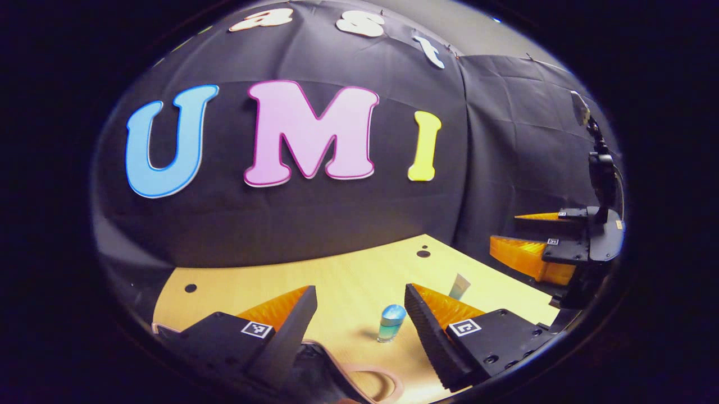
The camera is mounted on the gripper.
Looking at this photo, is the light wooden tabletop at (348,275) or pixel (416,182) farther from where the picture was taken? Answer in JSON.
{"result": "pixel (416,182)"}
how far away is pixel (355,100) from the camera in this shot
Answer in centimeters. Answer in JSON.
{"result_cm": 40.6}
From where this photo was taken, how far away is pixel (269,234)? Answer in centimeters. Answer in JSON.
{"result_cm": 44.2}
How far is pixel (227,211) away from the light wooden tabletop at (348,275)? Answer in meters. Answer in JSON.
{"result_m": 0.377}
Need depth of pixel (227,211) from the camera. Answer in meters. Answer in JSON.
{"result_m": 0.376}
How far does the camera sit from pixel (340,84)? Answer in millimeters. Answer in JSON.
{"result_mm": 379}
